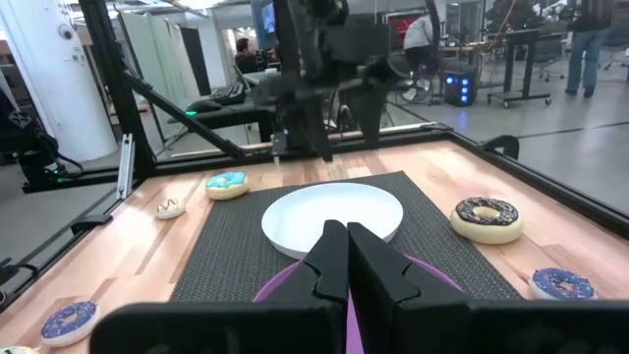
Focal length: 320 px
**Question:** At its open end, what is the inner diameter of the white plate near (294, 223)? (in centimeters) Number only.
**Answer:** 18.3

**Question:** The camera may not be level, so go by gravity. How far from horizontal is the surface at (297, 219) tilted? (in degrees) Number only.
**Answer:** 2

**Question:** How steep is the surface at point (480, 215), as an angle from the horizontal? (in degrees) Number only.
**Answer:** 3

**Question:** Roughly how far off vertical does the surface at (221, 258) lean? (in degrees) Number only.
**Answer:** 88

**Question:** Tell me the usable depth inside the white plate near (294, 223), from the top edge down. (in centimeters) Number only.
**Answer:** 1.9

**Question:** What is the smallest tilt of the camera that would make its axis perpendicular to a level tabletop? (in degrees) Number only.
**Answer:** 67

